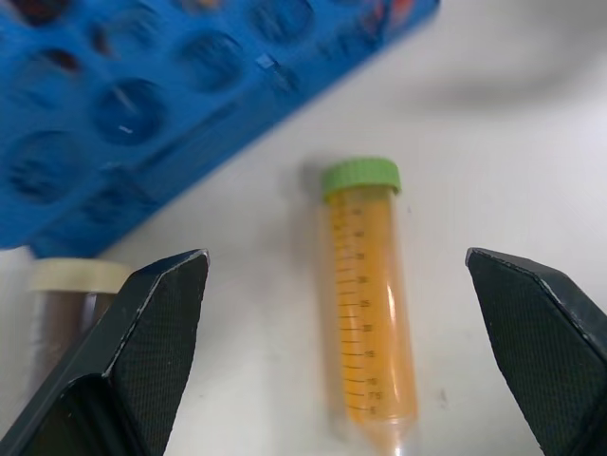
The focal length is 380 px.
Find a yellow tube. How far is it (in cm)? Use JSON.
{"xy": [372, 325], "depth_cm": 15.7}
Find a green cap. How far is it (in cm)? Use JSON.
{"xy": [357, 171], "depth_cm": 16.4}
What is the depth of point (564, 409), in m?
0.064
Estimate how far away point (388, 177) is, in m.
0.164
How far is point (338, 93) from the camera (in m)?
0.203
